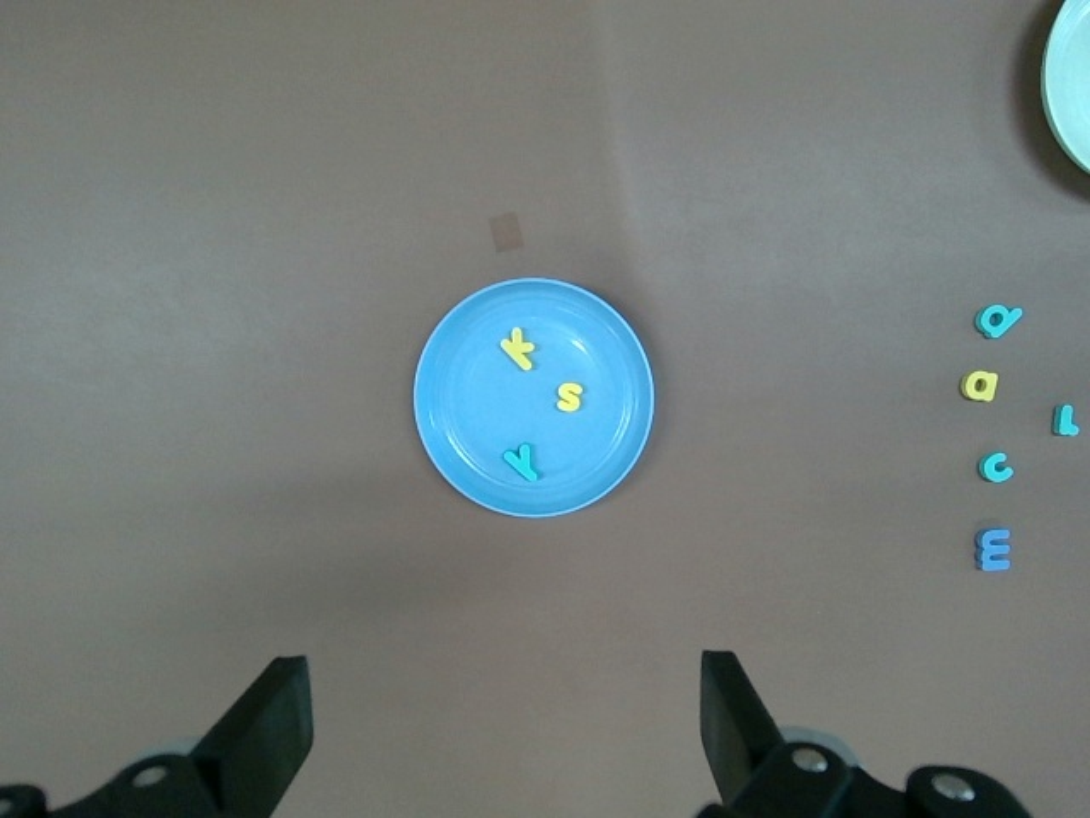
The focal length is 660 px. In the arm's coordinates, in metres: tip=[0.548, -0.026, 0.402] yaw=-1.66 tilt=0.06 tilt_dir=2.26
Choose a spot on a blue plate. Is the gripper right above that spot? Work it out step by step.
Blue plate: pixel (535, 426)
Spot straight below the gripper: (557, 428)
Offset right in the picture ~ -0.019 m
Offset up in the picture ~ 0.002 m
Picture right, in the arm's axes = (cos(yaw), sin(yaw)) = (cos(-1.66), sin(-1.66)) = (-0.089, -0.996)
Picture up, in the arm's axes = (-sin(yaw), cos(yaw)) = (0.996, -0.089)
Move = offset right * picture right + offset up * picture up = -0.019 * (-0.089, -0.996) + 0.002 * (0.996, -0.089) = (0.004, 0.019) m
Target = tip + move = (0.548, -0.026) + (0.004, 0.019) = (0.552, -0.007) m
Length of the move = sqrt(0.004**2 + 0.019**2) = 0.019 m
Lined up (within 0.02 m)? 0.019 < 0.02, so yes
